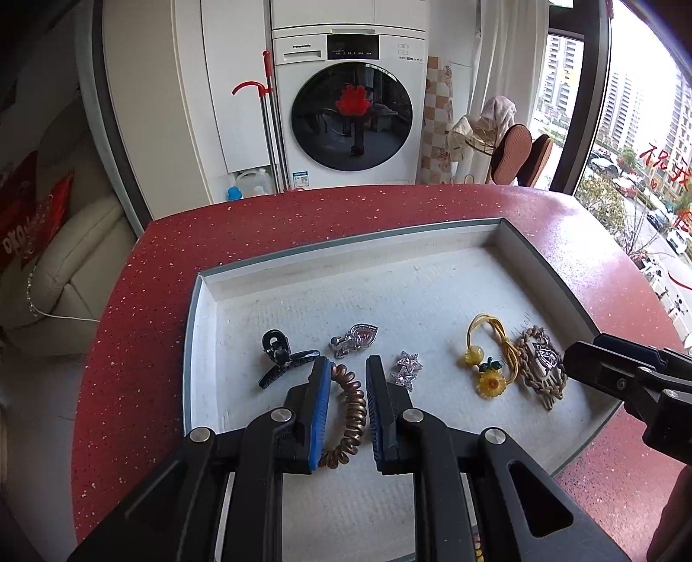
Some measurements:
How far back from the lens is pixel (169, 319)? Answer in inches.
8.0

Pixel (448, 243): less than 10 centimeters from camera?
Nope.

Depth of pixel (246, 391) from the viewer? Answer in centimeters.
16.0

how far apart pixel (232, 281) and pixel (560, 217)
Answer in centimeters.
45.2

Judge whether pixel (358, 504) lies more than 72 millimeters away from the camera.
Yep.

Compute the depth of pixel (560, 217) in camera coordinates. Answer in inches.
12.2

